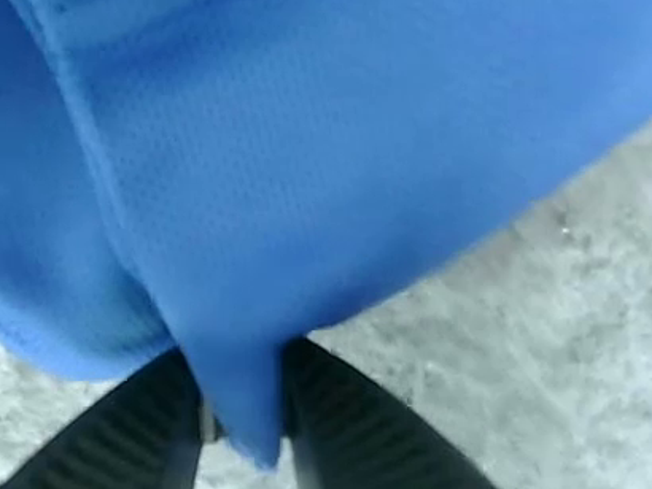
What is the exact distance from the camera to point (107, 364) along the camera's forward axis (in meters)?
0.13

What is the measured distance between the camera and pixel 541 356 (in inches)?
6.13

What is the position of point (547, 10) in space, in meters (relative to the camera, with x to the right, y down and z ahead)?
(0.032, -0.034, 0.105)

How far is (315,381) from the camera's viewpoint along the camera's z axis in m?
0.12

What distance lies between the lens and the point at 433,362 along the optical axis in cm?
15.3

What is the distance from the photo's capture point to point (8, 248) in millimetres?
115

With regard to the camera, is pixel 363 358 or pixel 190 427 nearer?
pixel 190 427

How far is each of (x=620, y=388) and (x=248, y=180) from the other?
10.3 centimetres

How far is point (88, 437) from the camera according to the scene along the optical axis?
99 millimetres

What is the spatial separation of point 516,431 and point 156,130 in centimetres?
11.0

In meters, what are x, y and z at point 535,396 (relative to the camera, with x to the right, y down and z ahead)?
(0.046, 0.033, 0.162)

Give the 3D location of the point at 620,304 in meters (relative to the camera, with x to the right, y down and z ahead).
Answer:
(0.060, 0.012, 0.150)

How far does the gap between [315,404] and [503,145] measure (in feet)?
0.16

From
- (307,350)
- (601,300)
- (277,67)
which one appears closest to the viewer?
(277,67)

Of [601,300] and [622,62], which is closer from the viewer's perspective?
[622,62]

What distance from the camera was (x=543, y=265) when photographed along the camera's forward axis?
143 mm

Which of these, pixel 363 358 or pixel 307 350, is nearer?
pixel 307 350

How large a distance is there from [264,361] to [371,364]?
1.39 inches

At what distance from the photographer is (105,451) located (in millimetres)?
97

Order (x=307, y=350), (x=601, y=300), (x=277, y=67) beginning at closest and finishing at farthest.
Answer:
(x=277, y=67)
(x=307, y=350)
(x=601, y=300)

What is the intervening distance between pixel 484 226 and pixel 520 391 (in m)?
0.05

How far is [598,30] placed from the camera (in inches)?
4.26

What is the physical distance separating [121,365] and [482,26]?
3.32 inches
